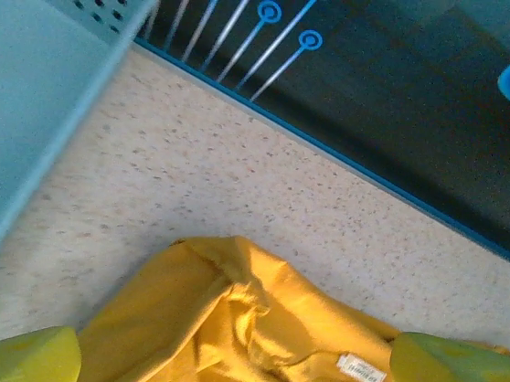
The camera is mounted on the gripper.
remaining stroke from the fingertips to the label at pixel <362, 368>: 153 millimetres.
Wrist-cam up/down from the gripper axis toward the label at pixel <362, 368>: Down.
